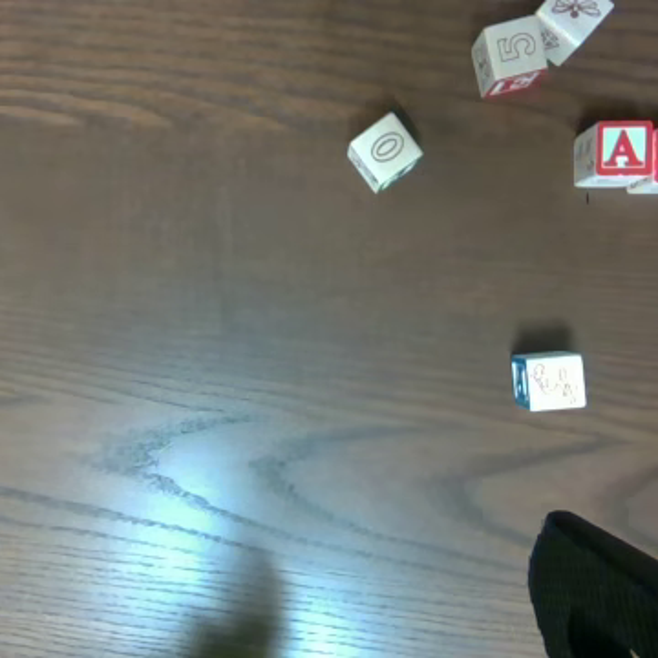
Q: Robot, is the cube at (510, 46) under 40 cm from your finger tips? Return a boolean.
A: True
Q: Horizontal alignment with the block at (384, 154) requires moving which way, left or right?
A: Right!
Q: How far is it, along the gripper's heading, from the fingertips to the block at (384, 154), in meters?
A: About 0.275 m.
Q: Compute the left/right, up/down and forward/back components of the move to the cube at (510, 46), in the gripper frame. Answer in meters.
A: Right by 0.143 m, up by 0.070 m, forward by 0.292 m.
